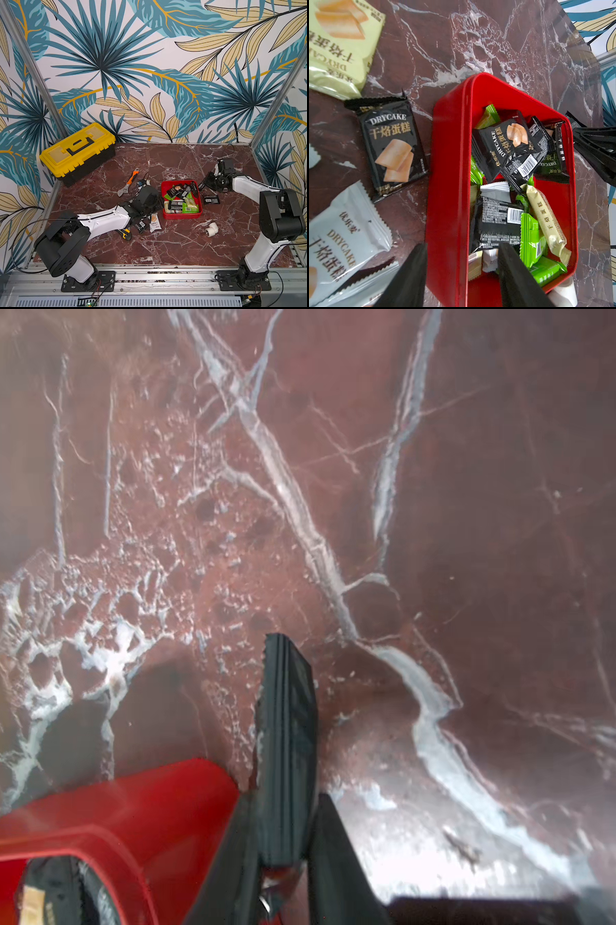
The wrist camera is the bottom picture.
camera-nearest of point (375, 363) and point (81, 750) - point (375, 363)
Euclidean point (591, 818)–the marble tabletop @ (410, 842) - 5.2 centimeters
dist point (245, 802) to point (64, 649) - 16.6 centimeters
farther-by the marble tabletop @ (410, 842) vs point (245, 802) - 3.7 centimeters
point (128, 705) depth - 17.3 centimeters
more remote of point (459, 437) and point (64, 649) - point (64, 649)
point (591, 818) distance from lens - 10.5 centimeters
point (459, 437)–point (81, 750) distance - 23.1 centimeters
